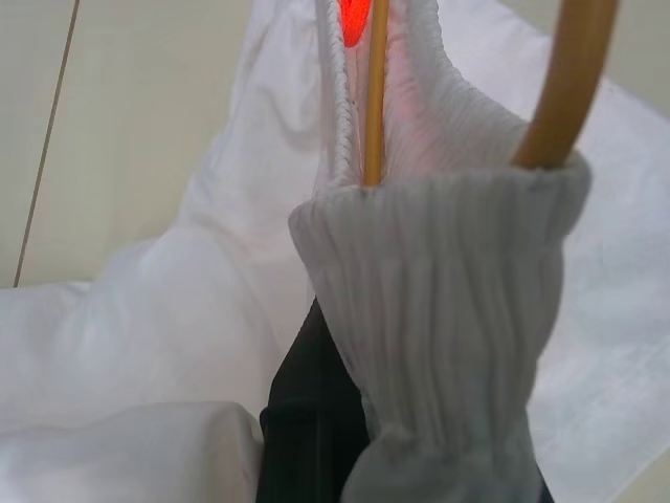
> Can you tell how far the point at (86, 255) is from the camera, in centimeters? Number only.
24.0
> How much more depth does the point at (4, 124) have than the point at (428, 245), in centimeters? Number only.
20.8
> What distance separates the point at (575, 114) from the point at (428, 245), in centimeters? Number only.
3.6
> Depth of the point at (262, 41) from the viewer, in centimeters? Number only.
25.6
> What's the depth to the point at (575, 114), in centimeters? Number only.
7.1
